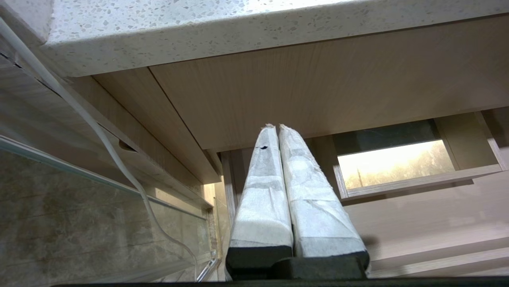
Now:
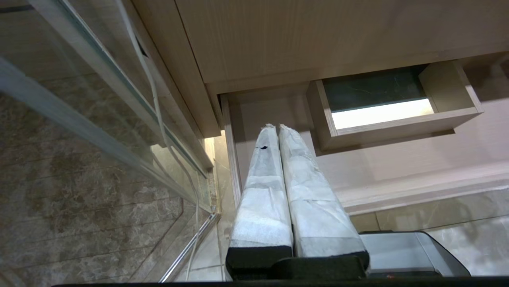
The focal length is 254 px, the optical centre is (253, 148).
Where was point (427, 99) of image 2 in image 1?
[441, 141]
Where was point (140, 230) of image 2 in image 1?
[138, 274]
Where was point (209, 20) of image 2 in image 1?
[206, 106]
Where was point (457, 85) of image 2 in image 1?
[478, 134]
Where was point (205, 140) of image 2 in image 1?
[204, 186]
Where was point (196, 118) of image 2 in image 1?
[195, 171]
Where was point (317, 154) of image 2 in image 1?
hidden
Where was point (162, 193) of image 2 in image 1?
[161, 235]
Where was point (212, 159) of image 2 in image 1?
[212, 199]
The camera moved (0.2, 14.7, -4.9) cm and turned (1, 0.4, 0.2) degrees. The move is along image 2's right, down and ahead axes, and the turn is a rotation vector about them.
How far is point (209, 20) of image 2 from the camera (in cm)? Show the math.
Match in image 1: (206, 106)
Lens distortion: small
Corrected for the turn = (206, 106) rotated by (-1, -0.4, -0.2) degrees = (204, 111)
Disparity in y = 111 - 20 = 91 px
Pixels from centre = 111 - 148 = -37 px
Depth = (focal length * move down - pixels from centre * move ahead) / disparity = (254 * 14.7 - (-37) * (-4.9)) / 91 = (3733.8 - 181.3) / 91 = 3552.5 / 91 = 39.0 cm
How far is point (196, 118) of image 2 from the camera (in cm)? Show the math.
Match in image 1: (195, 171)
Lens distortion: small
Corrected for the turn = (195, 171) rotated by (-1, -0.4, -0.2) degrees = (193, 176)
Disparity in y = 176 - 118 = 58 px
Pixels from centre = 176 - 148 = 28 px
Depth = (focal length * move down - pixels from centre * move ahead) / disparity = (254 * 14.7 - 28 * (-4.9)) / 58 = (3733.8 - (-137.2)) / 58 = 3871 / 58 = 66.7 cm
